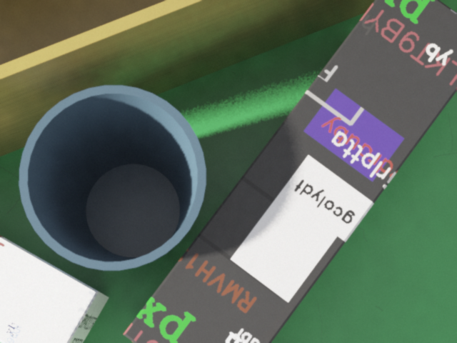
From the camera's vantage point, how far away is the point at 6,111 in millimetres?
507

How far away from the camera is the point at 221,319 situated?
478 mm

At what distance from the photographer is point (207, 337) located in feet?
1.566

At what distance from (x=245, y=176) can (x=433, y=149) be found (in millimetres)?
124

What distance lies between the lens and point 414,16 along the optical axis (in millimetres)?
494

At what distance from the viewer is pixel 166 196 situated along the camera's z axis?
1.874ft

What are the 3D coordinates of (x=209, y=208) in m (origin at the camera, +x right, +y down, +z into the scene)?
(-0.008, 0.016, 0.575)

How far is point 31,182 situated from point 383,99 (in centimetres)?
13.0

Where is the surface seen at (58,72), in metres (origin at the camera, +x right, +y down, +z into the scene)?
(-0.061, -0.035, 0.482)

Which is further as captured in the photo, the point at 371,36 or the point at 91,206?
the point at 91,206

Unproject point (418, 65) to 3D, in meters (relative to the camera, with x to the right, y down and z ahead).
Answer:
(0.069, -0.039, 0.492)

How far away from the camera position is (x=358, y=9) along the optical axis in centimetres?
57.6

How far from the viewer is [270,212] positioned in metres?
0.484

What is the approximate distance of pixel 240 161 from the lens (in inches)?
22.74

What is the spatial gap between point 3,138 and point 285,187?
5.12 inches

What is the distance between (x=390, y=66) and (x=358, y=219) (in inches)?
2.26

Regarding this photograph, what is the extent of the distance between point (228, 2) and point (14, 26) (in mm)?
138

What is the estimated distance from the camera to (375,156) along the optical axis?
487 mm

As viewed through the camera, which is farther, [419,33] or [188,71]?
[188,71]

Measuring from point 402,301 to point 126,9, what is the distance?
17.2 cm
